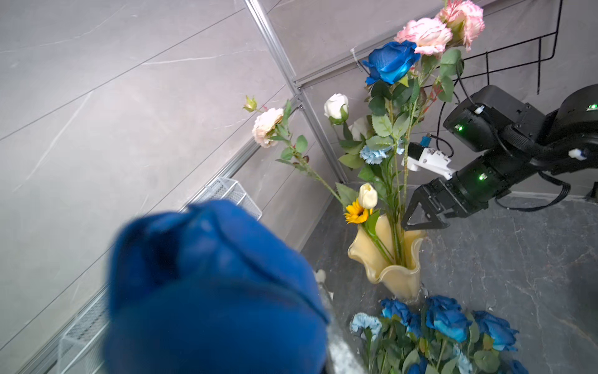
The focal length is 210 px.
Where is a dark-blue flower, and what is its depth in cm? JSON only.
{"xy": [391, 60], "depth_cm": 28.1}
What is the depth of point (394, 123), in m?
0.342
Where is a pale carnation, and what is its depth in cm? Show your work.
Location: (268, 118)
Opposite edges: (261, 146), (271, 108)
Apparent span = √((271 - 261)² + (146 - 108)²) = 39 px
Actual span ≈ 8.7 cm
Depth = focal length · actual span / apparent span = 210 · 8.7 / 39 = 46.8 cm
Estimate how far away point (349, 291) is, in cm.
61.8
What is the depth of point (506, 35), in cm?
41.9
